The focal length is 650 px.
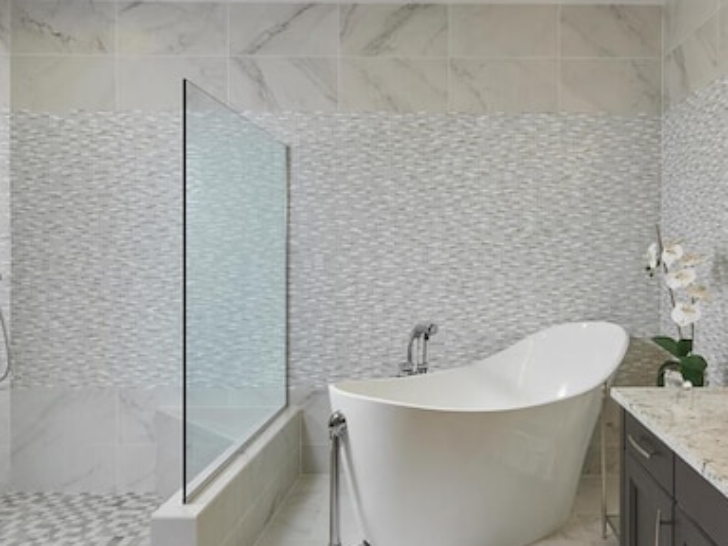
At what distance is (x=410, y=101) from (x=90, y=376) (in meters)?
2.25

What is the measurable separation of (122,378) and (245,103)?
1.61m

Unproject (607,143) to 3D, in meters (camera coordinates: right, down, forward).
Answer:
(1.30, -0.69, 3.44)

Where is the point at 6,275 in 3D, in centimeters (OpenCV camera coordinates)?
(-184, 4, 375)

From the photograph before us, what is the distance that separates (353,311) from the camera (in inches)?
141

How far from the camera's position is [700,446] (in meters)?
1.30

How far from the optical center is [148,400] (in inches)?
145

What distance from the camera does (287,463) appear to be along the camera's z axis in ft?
11.2

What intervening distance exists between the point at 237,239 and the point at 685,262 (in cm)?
183

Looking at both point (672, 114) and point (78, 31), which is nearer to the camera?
point (672, 114)

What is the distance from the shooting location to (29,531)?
3.13 metres

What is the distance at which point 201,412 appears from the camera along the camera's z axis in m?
2.46

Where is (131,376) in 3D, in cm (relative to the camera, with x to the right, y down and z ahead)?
(-122, 57, 369)

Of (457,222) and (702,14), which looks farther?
(457,222)

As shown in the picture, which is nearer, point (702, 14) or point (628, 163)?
point (702, 14)

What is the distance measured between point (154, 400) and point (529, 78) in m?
2.65

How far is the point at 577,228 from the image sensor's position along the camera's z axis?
11.2 ft

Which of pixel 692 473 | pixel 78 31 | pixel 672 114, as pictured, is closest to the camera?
pixel 692 473

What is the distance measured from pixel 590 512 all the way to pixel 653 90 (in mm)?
2221

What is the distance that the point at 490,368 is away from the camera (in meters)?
3.38

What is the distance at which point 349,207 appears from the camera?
3.61m

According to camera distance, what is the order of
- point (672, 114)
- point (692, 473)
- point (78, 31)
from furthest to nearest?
1. point (78, 31)
2. point (672, 114)
3. point (692, 473)

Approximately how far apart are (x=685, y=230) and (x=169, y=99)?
2749 mm
